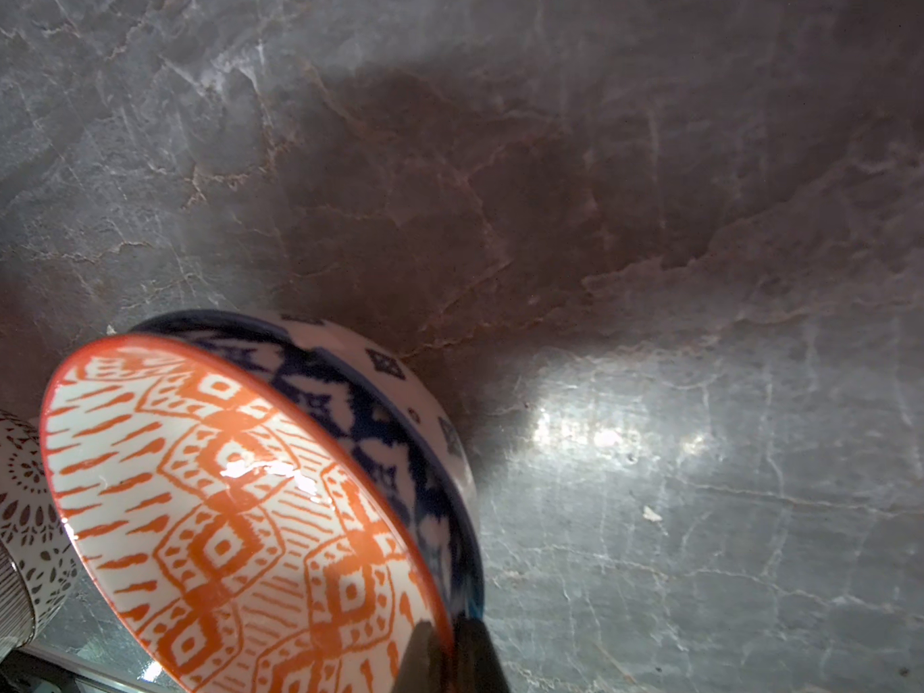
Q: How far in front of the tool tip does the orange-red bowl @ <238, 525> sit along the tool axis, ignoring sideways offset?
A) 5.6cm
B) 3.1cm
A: A) 5.6cm
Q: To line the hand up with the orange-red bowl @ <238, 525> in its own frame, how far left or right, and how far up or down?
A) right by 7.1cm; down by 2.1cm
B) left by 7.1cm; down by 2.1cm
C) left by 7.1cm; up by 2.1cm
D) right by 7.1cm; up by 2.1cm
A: B) left by 7.1cm; down by 2.1cm
